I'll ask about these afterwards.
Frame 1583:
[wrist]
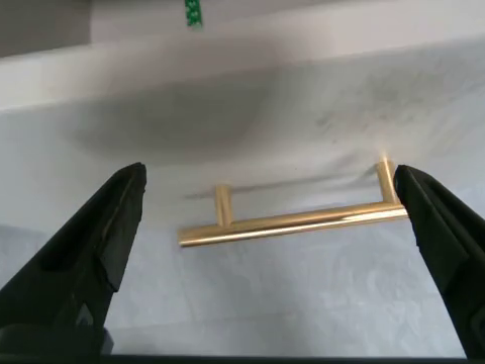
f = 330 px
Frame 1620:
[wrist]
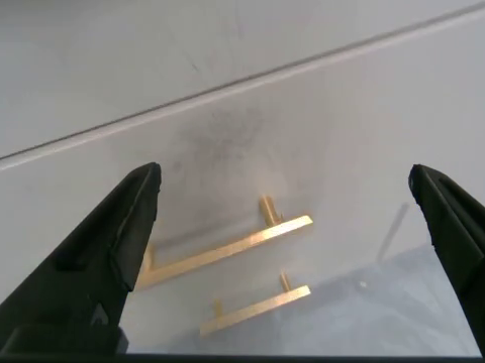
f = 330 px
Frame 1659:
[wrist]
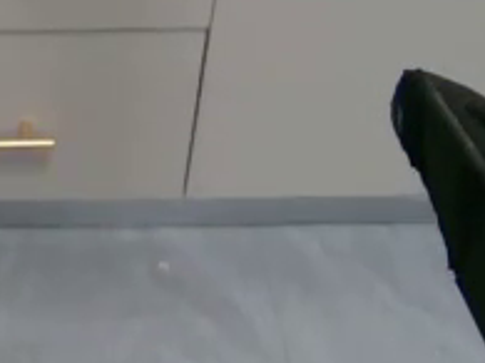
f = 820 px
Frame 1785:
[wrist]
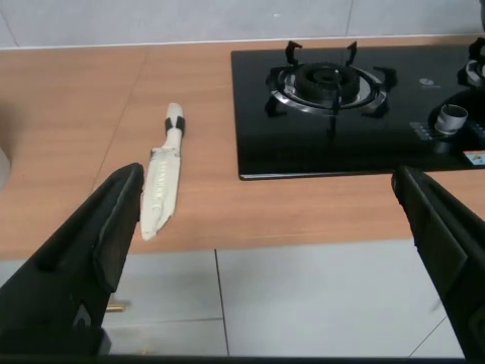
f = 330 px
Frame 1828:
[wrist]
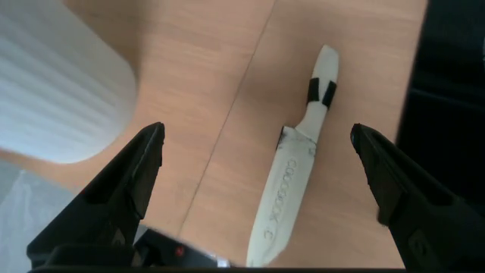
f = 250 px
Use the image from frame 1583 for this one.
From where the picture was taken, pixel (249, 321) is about 547 mm away.
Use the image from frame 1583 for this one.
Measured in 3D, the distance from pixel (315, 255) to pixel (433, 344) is 222 mm.
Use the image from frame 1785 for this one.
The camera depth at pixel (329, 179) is 412 mm.
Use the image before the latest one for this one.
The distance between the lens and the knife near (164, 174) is 392 mm.
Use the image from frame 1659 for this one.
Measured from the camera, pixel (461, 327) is 984 mm away.
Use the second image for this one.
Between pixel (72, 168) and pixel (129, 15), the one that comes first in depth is pixel (129, 15).
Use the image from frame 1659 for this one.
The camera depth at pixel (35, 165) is 872 mm.
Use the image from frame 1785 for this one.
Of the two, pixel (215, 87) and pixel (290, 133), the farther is pixel (215, 87).
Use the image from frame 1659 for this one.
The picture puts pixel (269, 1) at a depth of 749 mm.
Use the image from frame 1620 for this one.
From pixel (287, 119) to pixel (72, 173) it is 148 mm.
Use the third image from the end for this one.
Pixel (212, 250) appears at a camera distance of 973 mm.
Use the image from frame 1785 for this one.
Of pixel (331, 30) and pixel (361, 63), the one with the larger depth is pixel (331, 30).
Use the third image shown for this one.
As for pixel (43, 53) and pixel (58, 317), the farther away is pixel (58, 317).
